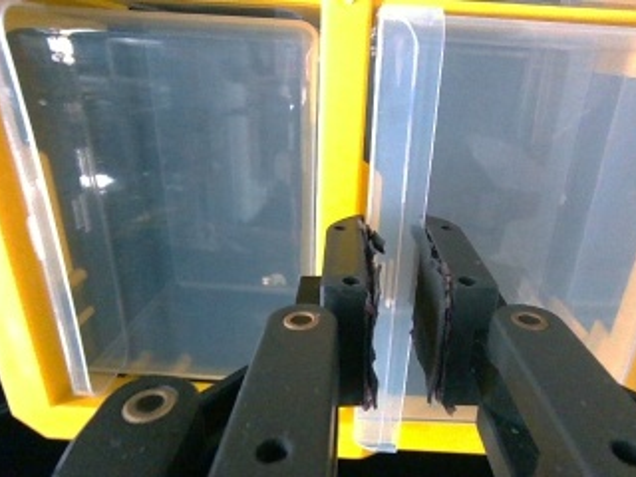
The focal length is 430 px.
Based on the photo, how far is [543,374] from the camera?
0.058m

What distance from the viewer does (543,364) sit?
0.060 m

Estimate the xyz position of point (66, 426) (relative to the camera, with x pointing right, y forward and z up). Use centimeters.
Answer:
(-8.3, 14.9, -6.2)

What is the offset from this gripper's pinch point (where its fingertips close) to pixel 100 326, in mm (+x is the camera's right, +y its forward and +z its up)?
(-89, 35, -22)

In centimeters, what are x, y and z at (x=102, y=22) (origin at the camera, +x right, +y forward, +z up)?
(-5.6, 11.6, 5.6)

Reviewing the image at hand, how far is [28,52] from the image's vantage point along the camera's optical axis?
111 millimetres

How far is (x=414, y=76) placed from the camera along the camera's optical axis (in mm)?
81

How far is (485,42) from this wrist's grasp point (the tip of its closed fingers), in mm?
57

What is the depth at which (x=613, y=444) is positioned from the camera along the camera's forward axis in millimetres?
47

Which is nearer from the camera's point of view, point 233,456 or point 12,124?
point 233,456

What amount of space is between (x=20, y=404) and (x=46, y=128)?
0.092 m

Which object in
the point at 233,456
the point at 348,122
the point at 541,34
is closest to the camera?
the point at 233,456

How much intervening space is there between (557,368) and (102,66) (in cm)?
13.1

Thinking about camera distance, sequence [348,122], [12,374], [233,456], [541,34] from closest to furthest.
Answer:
[233,456], [541,34], [348,122], [12,374]

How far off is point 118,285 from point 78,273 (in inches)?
0.48

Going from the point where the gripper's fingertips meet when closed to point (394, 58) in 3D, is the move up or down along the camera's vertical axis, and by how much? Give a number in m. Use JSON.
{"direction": "up", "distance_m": 0.042}

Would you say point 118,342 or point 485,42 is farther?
point 118,342

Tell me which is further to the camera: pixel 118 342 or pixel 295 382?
pixel 118 342

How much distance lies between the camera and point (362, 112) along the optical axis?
10.7cm

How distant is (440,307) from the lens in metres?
0.078

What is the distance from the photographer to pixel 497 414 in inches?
2.81

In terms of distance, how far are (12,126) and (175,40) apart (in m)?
0.047

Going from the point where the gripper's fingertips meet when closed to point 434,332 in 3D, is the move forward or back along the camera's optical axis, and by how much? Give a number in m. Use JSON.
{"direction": "back", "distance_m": 0.032}

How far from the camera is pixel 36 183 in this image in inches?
4.78

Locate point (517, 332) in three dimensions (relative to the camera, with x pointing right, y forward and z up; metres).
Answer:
(0.032, 0.067, -0.015)

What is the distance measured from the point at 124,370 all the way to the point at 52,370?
21mm

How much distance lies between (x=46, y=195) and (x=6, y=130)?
18 millimetres
